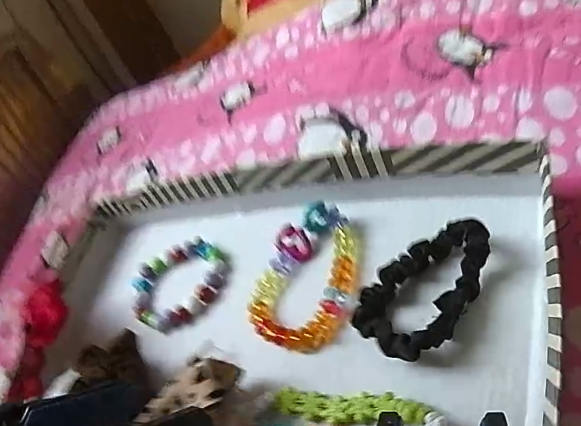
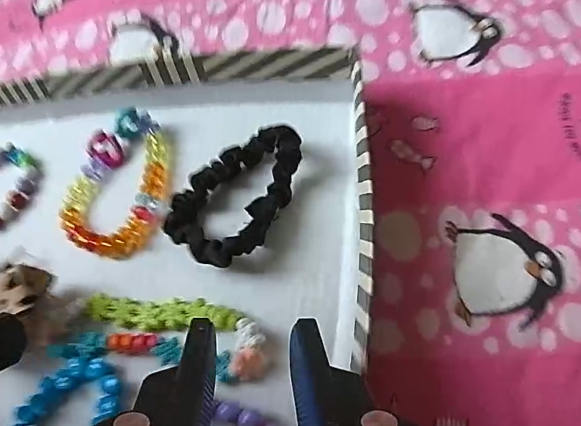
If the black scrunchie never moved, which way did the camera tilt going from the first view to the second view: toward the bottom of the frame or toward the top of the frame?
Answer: toward the bottom of the frame
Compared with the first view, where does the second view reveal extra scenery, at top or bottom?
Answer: bottom
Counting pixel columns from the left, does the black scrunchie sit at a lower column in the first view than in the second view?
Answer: no
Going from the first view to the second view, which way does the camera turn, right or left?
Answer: right
